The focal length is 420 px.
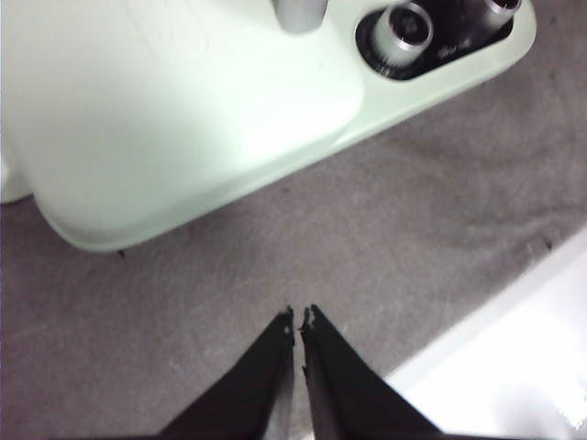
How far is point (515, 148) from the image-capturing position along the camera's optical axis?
1.152 feet

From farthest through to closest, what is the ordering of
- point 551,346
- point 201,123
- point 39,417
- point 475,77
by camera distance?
point 551,346 > point 475,77 > point 39,417 > point 201,123

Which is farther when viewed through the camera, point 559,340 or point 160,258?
point 559,340

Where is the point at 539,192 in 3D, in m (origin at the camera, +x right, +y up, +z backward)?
(0.199, 0.024, -0.349)

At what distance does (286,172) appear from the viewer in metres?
0.227

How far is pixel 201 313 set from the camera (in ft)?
0.840

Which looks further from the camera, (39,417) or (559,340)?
(559,340)

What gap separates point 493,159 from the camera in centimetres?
34.3

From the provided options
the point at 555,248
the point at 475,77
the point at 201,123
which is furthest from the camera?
the point at 555,248

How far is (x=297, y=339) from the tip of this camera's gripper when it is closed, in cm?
15.3

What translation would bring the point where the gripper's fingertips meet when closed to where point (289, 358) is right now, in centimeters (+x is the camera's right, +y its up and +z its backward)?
(-0.4, -0.3, 2.4)

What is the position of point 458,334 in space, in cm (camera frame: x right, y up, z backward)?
(11.3, -8.2, -30.0)

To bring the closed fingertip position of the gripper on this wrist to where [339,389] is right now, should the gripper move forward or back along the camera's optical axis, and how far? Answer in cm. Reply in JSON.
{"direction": "back", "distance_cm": 4.5}

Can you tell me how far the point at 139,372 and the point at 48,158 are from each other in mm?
134

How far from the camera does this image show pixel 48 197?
0.167 meters

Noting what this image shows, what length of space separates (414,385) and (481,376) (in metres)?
0.054

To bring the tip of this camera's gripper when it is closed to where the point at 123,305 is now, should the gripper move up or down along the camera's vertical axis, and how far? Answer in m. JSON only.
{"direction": "down", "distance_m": 0.020}

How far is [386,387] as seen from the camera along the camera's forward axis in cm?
7.9

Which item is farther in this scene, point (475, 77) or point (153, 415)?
point (475, 77)

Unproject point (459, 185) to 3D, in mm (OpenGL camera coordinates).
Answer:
(125, 27, -327)

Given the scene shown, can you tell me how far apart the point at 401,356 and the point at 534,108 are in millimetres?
248

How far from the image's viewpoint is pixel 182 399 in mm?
243

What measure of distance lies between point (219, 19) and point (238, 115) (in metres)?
0.049

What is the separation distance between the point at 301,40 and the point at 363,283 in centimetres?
16.2

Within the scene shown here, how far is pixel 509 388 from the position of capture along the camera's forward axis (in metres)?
0.302

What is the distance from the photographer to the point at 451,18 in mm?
280

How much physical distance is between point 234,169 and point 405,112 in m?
0.128
